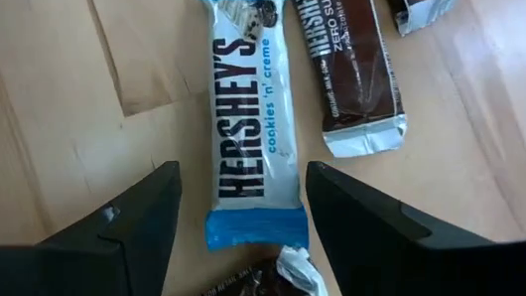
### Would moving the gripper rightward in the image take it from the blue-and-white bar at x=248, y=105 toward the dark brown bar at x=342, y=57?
yes

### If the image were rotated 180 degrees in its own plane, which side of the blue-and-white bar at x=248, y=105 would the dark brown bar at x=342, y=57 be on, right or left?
left

